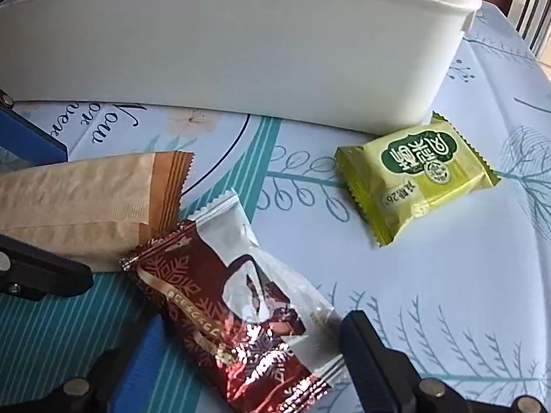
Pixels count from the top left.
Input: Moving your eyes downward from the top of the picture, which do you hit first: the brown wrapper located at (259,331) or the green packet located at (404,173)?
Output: the green packet
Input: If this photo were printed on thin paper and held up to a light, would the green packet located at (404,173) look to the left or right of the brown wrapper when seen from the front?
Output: right
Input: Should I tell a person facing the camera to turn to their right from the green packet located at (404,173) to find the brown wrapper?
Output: yes
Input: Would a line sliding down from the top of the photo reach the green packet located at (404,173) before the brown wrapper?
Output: yes
